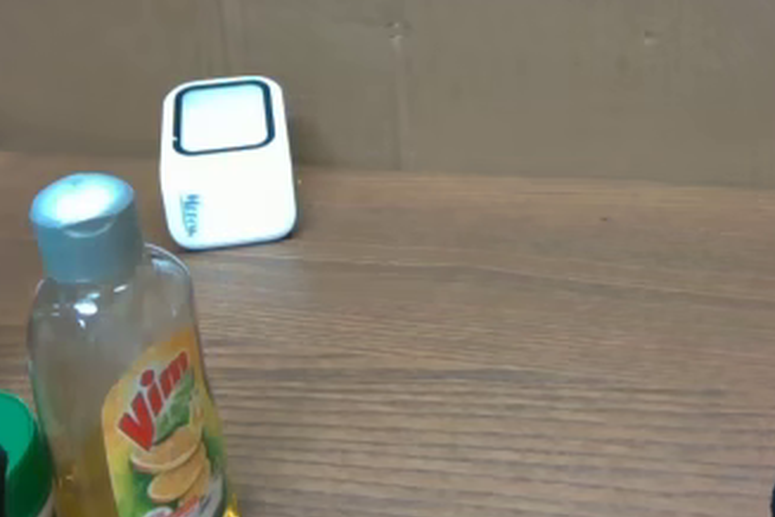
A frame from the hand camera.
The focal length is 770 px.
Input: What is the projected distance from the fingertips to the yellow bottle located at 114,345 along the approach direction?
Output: 130mm
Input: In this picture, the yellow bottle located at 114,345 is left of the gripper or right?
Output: left
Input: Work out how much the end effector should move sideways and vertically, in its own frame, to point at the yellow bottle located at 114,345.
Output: left 95mm, down 74mm
